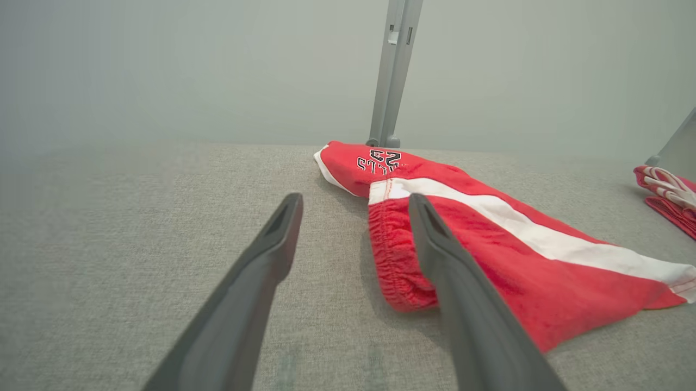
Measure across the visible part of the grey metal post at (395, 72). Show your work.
Real span ≈ 6.5 cm
Edges: (379, 70), (407, 74)
Span in the image = √((407 - 379)² + (74 - 70)²) = 28 px
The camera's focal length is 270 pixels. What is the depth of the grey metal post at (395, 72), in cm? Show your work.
Depth = focal length · real span / span in the image = 270 · 6.5 / 28 = 62.7 cm
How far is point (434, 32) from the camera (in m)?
0.546
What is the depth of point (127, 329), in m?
0.148
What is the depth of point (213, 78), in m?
0.529
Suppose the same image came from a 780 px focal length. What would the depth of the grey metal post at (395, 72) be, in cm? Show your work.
Depth = focal length · real span / span in the image = 780 · 6.5 / 28 = 181.1 cm
